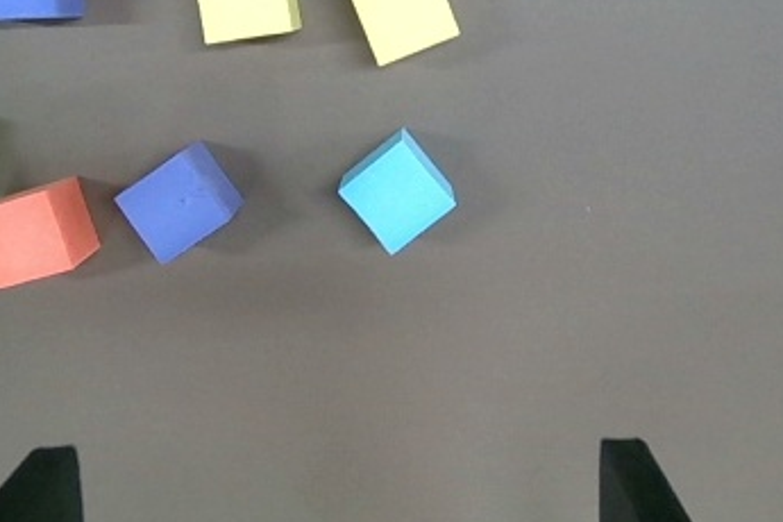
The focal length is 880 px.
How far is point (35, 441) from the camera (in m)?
0.715
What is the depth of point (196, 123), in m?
0.674
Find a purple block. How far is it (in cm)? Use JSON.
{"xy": [184, 200], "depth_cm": 62.4}
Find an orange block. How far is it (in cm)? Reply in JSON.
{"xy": [35, 234], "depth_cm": 62.7}
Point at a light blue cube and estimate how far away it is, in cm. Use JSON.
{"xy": [398, 189], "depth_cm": 62.2}
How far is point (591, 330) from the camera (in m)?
0.696
